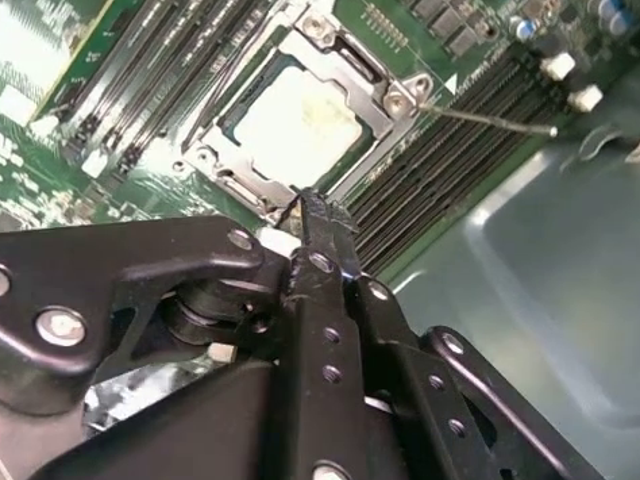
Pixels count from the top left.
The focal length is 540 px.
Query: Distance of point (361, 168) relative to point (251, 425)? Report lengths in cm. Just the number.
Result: 17.9
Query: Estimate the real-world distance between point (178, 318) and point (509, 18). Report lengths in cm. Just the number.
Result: 18.6
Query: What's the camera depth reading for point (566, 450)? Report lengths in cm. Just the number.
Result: 10.2
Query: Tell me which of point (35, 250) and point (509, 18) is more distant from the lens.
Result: point (509, 18)
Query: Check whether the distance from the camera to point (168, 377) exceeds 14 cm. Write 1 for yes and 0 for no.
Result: 1
